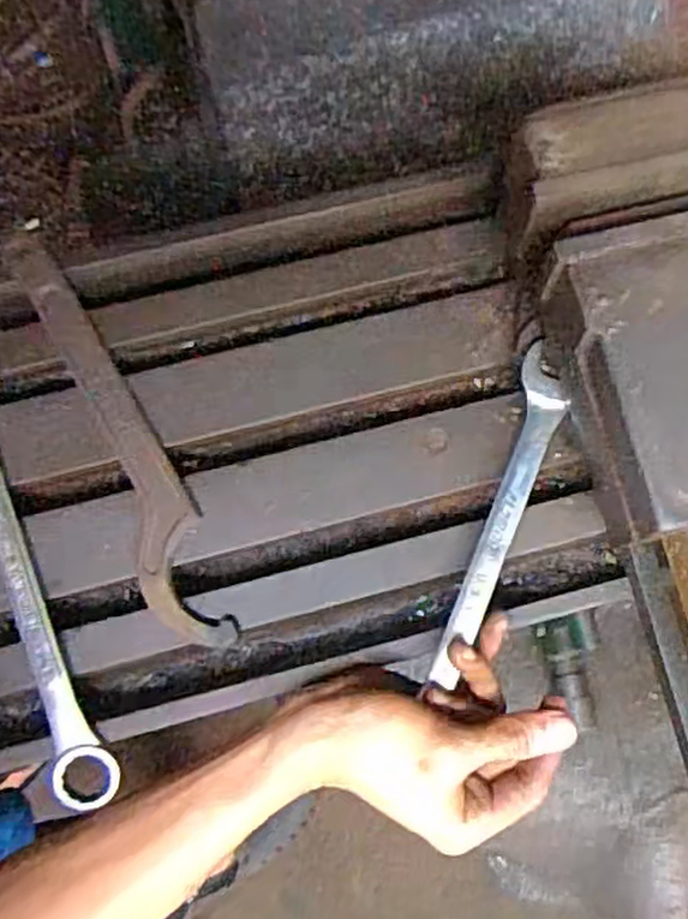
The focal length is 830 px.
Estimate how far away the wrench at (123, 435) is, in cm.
44.4
